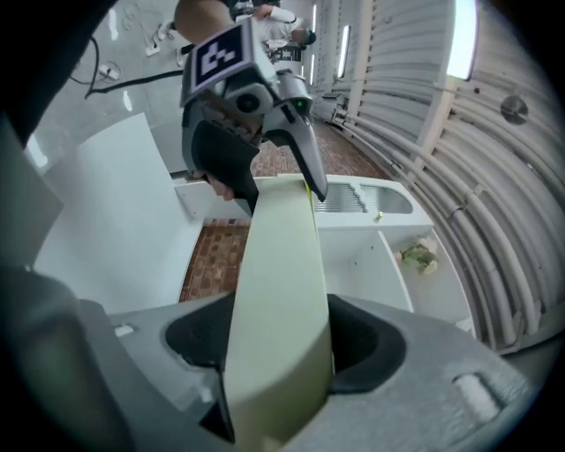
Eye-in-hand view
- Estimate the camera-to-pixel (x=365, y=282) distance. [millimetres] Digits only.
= 435
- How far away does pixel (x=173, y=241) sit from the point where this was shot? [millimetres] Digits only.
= 549
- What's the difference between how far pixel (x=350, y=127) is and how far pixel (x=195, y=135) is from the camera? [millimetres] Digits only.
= 1876
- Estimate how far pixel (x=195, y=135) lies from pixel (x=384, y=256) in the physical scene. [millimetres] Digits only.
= 502
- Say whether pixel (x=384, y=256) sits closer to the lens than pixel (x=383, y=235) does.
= Yes
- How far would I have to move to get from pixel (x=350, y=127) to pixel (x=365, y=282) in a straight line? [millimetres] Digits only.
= 2677
